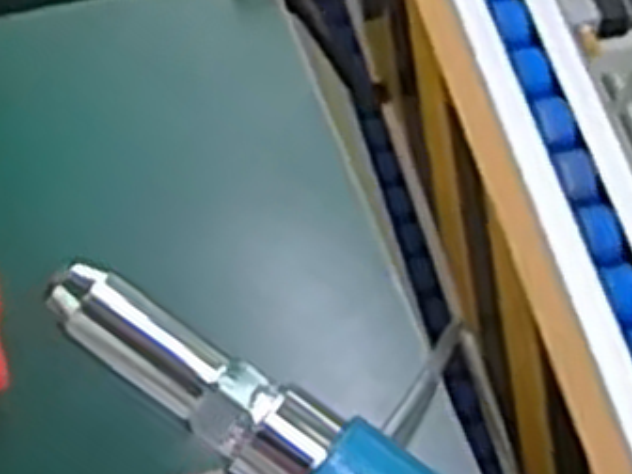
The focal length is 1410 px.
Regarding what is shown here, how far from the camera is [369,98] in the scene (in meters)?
0.909

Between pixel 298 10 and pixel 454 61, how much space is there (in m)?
0.101

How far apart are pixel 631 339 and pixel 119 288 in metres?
0.394

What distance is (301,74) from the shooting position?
82.1cm

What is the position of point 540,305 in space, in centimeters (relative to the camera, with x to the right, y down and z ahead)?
(12.2, 3.7, 76.3)

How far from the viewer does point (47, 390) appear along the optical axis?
665mm

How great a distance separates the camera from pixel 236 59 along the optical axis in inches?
33.28

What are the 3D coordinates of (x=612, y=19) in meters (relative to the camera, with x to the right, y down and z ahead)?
(0.206, -0.151, 0.973)

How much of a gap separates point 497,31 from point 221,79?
0.553 ft

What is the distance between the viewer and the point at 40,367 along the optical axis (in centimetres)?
66.9

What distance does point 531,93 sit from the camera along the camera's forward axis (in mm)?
820

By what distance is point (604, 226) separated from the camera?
0.759m

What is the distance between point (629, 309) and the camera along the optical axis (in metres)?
0.732

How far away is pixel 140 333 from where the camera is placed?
1.274 feet

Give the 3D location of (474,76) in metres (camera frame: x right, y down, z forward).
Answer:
(0.095, -0.096, 0.836)
